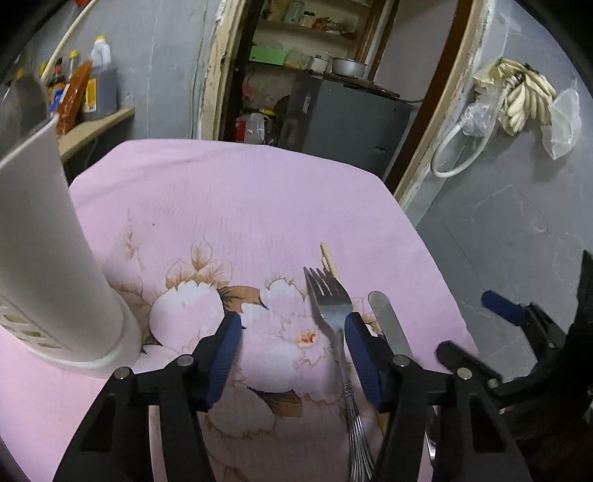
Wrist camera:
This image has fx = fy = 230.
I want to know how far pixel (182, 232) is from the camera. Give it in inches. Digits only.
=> 6.8
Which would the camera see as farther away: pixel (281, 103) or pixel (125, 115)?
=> pixel (281, 103)
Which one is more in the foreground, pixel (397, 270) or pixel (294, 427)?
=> pixel (294, 427)
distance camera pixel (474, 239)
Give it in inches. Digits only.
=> 22.2
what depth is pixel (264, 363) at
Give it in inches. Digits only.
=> 4.9
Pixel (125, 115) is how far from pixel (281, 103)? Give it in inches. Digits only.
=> 45.7
